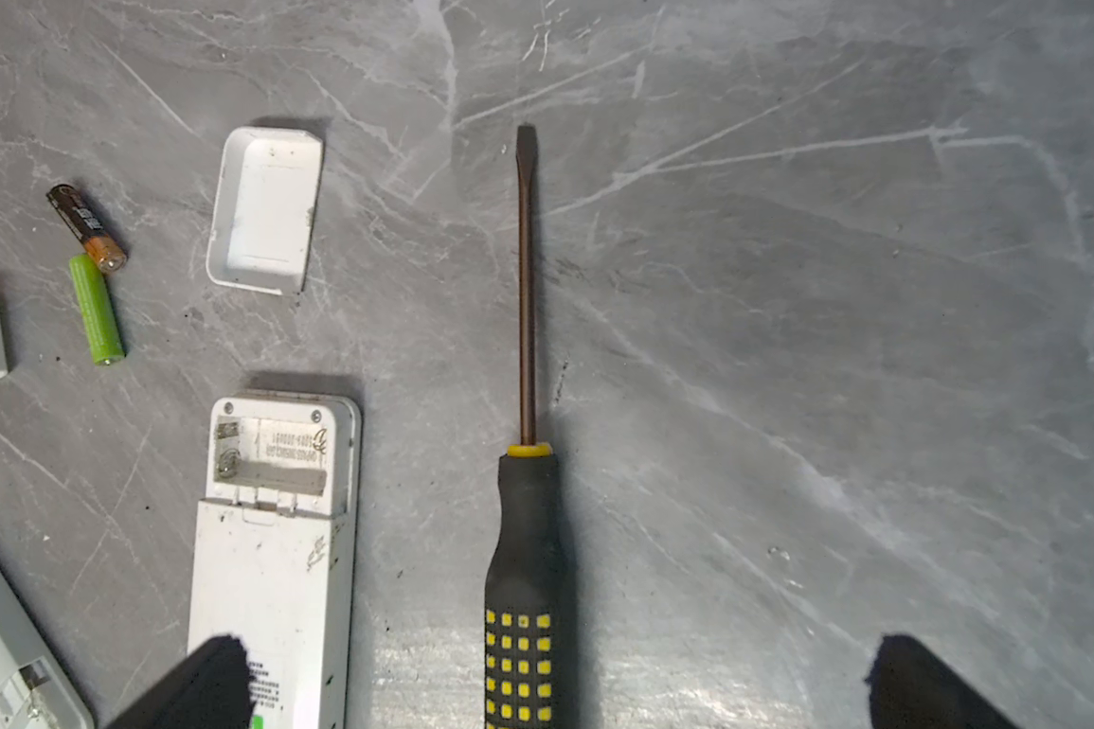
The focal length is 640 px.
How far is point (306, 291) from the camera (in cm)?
23.6
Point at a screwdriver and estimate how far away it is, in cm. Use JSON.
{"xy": [530, 604], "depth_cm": 17.8}
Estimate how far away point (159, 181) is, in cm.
25.9
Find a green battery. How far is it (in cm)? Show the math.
Pixel: (88, 281)
Edge pixels: (81, 254), (110, 364)
Size in the image = sqrt((110 - 81)**2 + (364 - 254)**2) = 114 px
Physical size ~ 4.4 cm
Depth = focal length * physical size / size in the image = 640 * 4.4 / 114 = 24.7 cm
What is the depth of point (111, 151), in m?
0.268
